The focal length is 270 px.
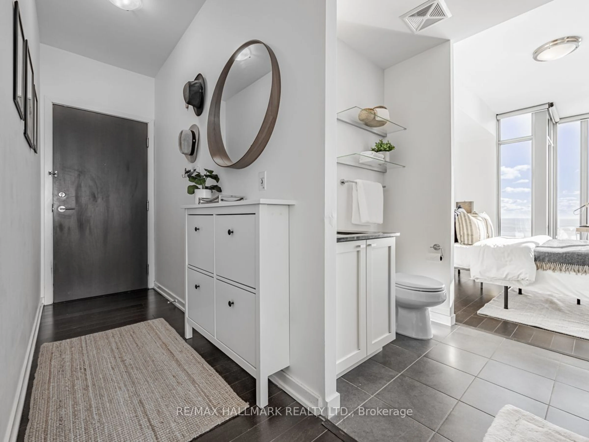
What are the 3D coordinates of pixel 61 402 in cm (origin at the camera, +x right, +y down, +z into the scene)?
(-112, 87, 131)

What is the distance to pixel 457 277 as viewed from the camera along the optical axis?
3.90 m

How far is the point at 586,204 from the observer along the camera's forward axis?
4.72m

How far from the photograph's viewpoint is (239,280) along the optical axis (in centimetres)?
146

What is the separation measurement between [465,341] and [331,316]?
4.53 ft

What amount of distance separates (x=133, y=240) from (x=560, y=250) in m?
4.49

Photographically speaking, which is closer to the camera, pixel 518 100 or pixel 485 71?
pixel 485 71

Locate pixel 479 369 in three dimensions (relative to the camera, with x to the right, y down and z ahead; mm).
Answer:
(1105, 885, 1634)

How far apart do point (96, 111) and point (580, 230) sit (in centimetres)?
645

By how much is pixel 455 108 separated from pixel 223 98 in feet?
9.88

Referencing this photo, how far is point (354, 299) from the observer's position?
155 cm

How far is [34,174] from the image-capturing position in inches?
84.8

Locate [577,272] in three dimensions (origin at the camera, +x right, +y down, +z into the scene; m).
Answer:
(2.42, 0.44, 2.34)

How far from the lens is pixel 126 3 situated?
2.28m

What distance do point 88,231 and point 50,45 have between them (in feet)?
6.60

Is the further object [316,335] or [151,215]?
[151,215]

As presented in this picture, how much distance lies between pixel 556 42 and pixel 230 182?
3420 mm

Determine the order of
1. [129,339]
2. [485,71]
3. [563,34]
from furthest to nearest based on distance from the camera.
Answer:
1. [485,71]
2. [563,34]
3. [129,339]

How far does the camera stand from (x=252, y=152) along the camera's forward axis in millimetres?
1703

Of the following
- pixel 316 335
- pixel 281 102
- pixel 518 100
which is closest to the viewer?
pixel 316 335

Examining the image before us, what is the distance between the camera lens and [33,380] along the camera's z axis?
1.48 m

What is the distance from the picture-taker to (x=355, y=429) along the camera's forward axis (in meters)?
1.16

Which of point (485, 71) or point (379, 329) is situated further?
point (485, 71)
